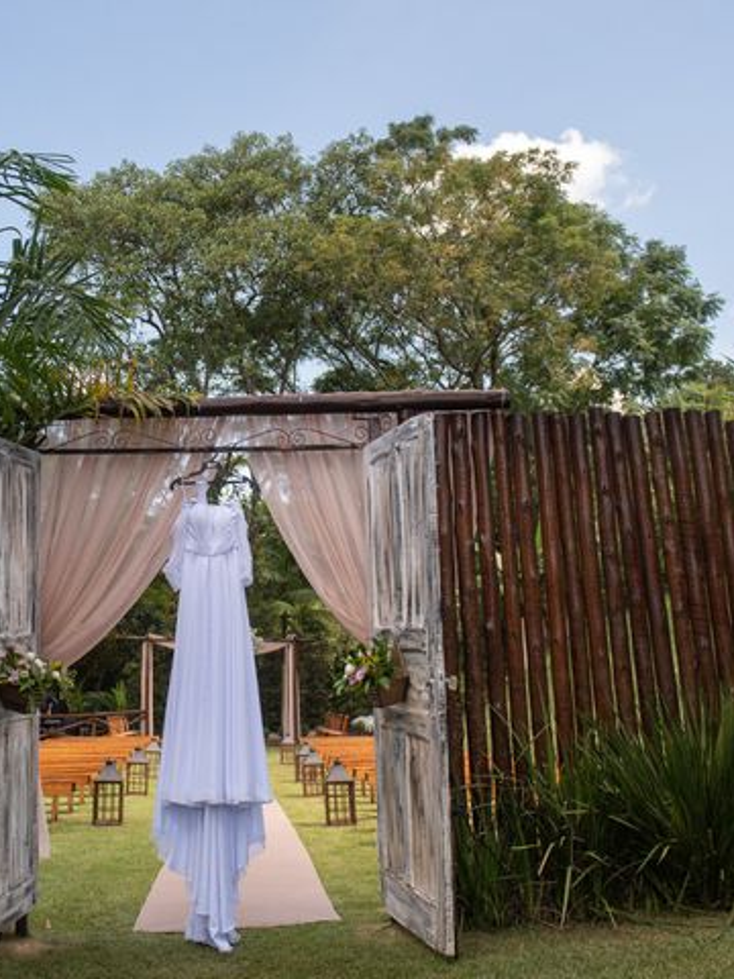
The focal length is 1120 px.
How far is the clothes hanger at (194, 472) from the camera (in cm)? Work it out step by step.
Edge pixels: (171, 476), (218, 475)
True span ≈ 26.6 cm
Apparent span = √((218 − 171)² + (476 − 475)²) = 47 px
Distance = focal length × true span / apparent span = 1120 × 26.6 / 47 = 633.9 cm
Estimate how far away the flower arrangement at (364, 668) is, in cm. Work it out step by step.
Edge pixels: (334, 670), (396, 670)
True span ≈ 30.1 cm
Apparent span = 396 − 334 = 62 px
Distance = focal length × true span / apparent span = 1120 × 30.1 / 62 = 543.7 cm
